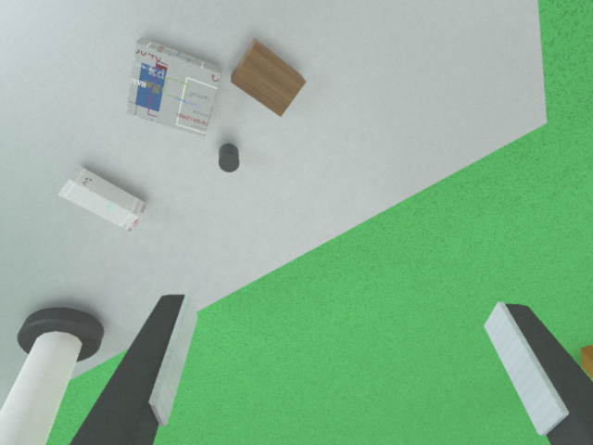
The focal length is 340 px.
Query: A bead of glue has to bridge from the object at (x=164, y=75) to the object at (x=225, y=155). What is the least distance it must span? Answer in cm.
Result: 2.2 cm
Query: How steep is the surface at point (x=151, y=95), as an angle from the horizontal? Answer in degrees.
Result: 0 deg
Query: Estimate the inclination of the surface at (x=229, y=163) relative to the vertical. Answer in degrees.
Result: 90 deg
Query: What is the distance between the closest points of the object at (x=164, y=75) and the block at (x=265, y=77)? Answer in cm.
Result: 0.8 cm
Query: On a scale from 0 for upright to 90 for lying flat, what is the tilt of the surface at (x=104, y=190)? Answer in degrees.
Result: 0 deg
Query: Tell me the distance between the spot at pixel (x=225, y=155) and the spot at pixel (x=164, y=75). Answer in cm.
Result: 7.9 cm
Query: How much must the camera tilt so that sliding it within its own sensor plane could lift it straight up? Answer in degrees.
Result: 52 deg
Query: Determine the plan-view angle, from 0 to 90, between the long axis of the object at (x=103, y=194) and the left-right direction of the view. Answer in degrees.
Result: 45 deg
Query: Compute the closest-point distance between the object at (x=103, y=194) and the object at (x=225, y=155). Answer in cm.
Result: 9.1 cm
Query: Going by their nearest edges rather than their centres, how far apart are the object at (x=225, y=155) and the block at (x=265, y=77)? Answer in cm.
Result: 5.2 cm
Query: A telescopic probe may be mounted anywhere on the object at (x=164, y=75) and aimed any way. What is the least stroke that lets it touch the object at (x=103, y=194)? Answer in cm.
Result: 7.9 cm
